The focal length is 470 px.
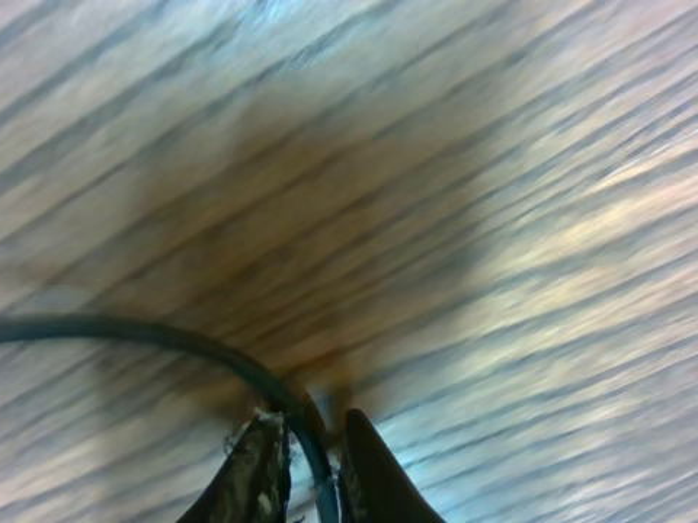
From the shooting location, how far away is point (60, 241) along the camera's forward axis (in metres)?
0.08

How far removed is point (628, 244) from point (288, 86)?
0.07m

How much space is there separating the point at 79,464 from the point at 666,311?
12.4cm

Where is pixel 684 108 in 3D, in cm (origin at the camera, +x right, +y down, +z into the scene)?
(6.0, -2.8, 8.8)

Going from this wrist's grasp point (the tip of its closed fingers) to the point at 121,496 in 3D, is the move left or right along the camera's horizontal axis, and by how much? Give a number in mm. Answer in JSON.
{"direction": "left", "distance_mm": 42}

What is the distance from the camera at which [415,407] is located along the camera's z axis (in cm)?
9.8

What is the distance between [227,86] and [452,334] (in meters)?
0.06

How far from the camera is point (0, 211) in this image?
0.08m

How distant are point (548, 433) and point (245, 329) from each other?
0.07m

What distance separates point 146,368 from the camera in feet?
0.29

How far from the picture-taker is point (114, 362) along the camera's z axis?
89 mm

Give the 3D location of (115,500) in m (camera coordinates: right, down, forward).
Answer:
(-0.049, 0.051, 0.097)

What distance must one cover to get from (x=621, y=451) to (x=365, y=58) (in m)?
0.10

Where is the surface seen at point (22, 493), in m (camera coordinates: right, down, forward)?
(-0.068, 0.049, 0.094)

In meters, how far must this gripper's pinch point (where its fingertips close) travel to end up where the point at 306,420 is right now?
0.004

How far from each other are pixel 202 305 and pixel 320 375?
27 mm

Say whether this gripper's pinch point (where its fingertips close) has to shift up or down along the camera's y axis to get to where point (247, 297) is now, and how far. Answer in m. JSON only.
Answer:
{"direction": "up", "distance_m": 0.028}

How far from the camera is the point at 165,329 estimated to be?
8.8 cm

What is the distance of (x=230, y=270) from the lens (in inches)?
3.42

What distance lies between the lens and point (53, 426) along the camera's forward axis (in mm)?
91

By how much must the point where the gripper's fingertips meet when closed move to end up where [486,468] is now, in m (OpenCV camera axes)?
(0.035, 0.010, 0.009)

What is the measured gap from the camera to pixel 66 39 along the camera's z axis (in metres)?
0.07
